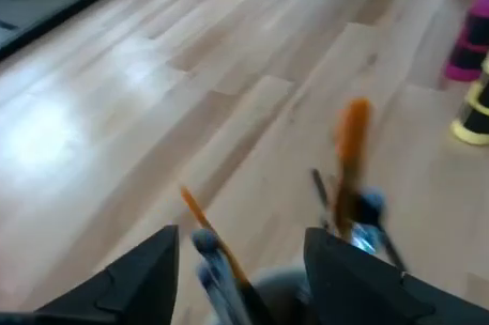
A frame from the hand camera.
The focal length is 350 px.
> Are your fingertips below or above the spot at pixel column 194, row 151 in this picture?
The fingertips appear below the spot at pixel column 194, row 151 in the picture.
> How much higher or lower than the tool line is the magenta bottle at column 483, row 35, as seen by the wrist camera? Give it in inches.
3.0in up in the wrist view.
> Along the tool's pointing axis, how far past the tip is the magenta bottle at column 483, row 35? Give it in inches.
Roughly 9.3in.
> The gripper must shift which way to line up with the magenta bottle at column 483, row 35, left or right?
That's right.
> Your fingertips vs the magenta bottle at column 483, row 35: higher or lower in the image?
In the image, the fingertips appear lower than the magenta bottle at column 483, row 35.
